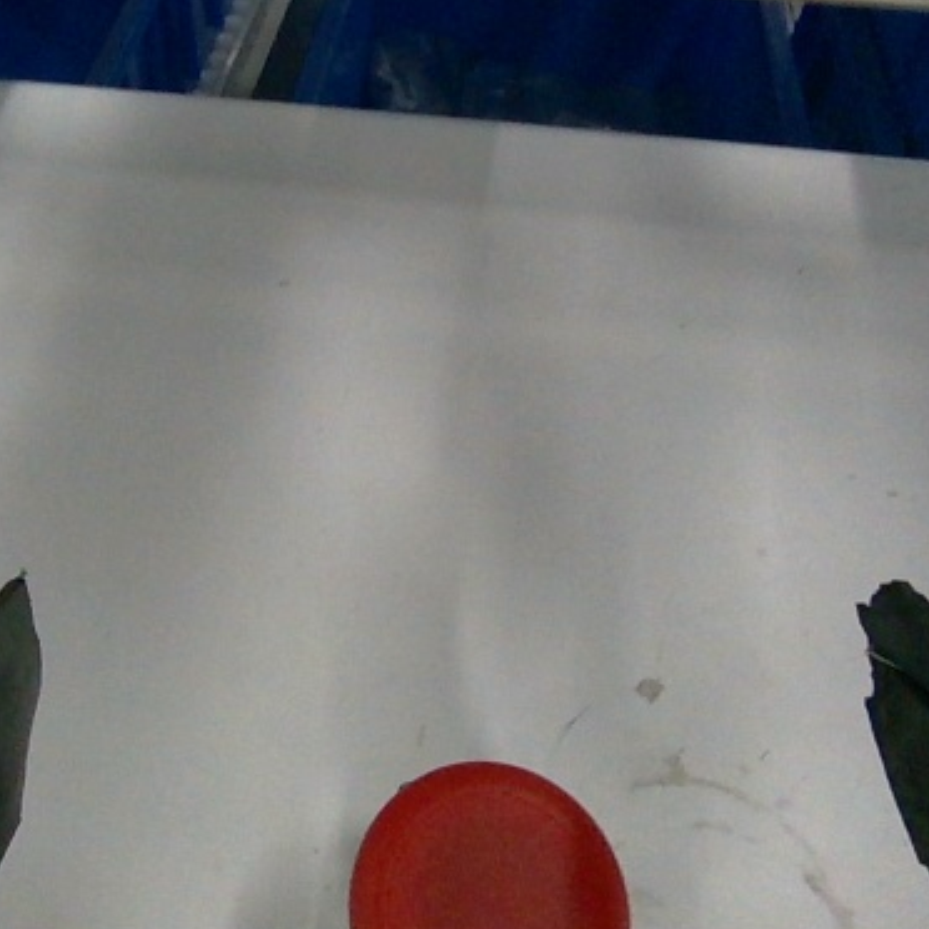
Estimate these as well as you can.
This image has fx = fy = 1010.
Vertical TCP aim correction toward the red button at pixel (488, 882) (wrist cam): down
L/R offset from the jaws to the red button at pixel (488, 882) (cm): right by 1.0
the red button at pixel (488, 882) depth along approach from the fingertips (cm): 0.9
